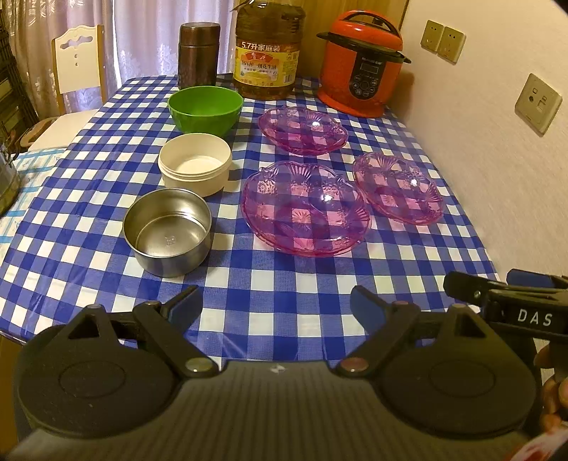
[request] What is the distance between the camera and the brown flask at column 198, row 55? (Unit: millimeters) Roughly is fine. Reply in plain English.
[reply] It's 564 millimeters away.
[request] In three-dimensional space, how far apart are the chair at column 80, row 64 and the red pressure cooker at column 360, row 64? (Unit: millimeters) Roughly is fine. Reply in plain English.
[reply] They're about 1467 millimeters apart.
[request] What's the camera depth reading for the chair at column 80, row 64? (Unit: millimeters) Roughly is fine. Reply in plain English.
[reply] Approximately 959 millimeters.
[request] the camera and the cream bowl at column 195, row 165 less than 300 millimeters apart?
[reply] nope
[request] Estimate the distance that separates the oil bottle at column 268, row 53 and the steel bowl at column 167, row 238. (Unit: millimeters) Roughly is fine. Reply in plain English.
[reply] The distance is about 480 millimeters.
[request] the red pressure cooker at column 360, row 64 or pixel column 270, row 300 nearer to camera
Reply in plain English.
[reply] Closer: pixel column 270, row 300
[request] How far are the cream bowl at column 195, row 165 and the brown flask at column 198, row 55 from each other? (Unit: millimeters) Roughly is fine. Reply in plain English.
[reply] Best guess: 365 millimeters.
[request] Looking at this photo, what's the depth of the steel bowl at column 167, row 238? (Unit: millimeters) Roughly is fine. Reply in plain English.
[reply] Roughly 334 millimeters from the viewpoint.
